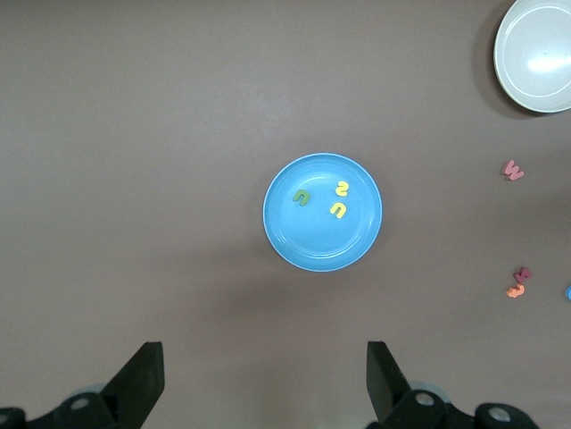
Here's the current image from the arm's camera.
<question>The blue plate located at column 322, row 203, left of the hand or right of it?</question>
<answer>right</answer>
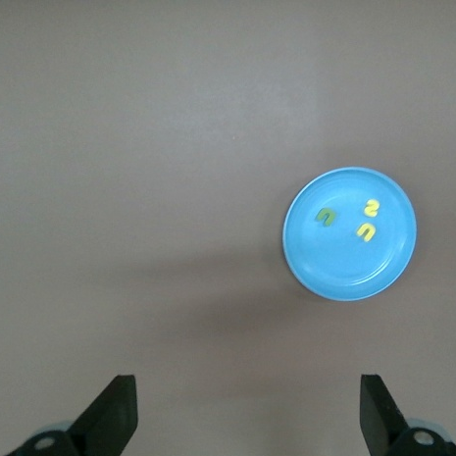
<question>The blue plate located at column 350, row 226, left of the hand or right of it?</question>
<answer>right</answer>
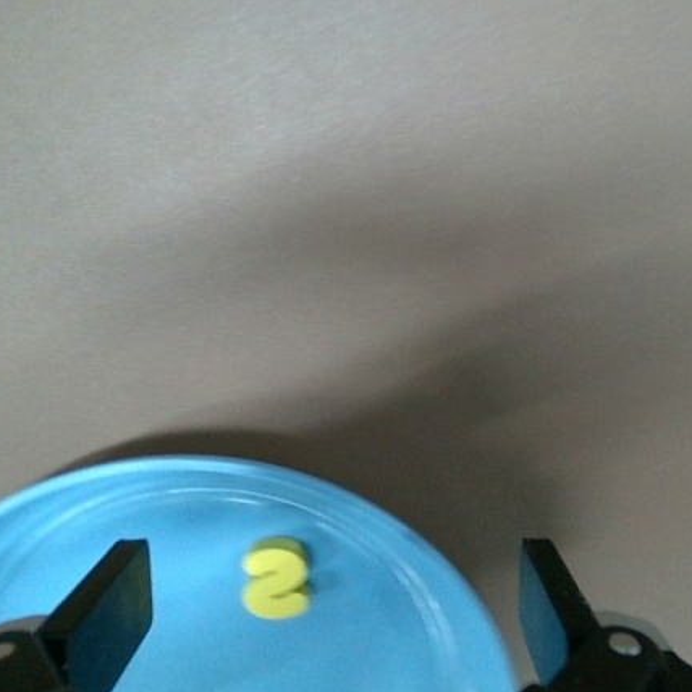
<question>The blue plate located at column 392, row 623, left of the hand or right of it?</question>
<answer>right</answer>
